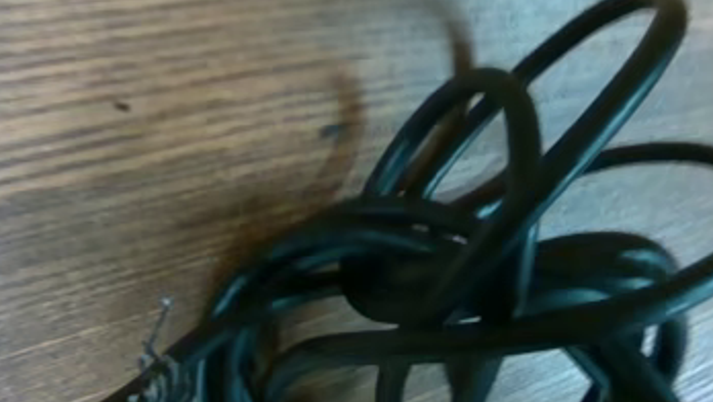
Give the depth of pixel (134, 240) relative to the camera. 143 mm.
Would you say pixel (533, 91) lies more than 100 mm from where the camera is? Reply YES or NO. YES.
what is distance between pixel (52, 376) and pixel (158, 384) 68 mm.
